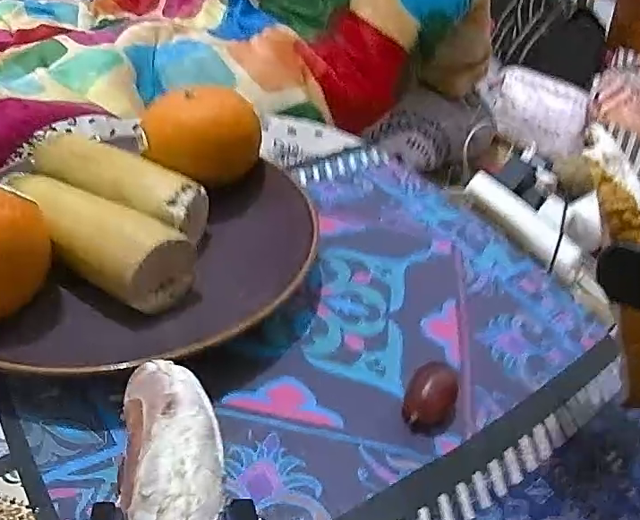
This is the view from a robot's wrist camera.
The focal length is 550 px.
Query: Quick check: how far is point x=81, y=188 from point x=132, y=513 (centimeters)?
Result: 18.9cm.
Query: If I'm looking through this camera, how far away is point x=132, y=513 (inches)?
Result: 4.0in.
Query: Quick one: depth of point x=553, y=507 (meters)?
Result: 0.177m.
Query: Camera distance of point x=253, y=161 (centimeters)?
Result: 28.6cm.
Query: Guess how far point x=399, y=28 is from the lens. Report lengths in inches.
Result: 25.2in.
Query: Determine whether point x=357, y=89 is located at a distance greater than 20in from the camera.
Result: Yes.
